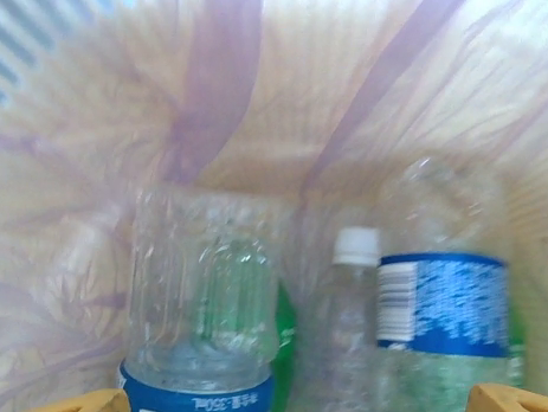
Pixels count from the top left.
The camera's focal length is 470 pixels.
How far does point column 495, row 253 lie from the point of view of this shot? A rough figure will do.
20 cm
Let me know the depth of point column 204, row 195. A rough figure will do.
18 cm
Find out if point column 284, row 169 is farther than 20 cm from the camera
yes
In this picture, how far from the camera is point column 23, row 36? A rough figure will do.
11 cm
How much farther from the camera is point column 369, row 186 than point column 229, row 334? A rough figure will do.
8 cm
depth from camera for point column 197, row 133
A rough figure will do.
18 cm
